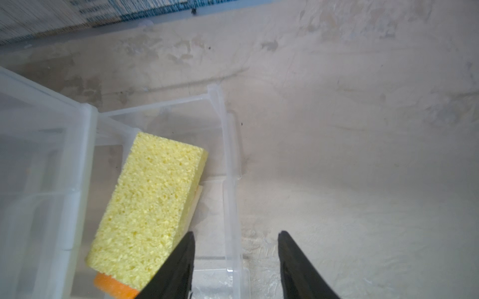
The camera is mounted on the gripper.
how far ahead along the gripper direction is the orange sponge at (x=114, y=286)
2.3 cm
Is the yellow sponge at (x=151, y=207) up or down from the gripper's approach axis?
down
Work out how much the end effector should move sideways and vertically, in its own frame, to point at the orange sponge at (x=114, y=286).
left by 11.5 cm / down by 9.0 cm
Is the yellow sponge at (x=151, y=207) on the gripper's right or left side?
left
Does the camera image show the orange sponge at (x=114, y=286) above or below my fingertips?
below
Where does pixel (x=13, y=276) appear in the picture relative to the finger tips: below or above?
below
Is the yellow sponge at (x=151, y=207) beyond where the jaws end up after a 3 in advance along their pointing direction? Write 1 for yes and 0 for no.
0
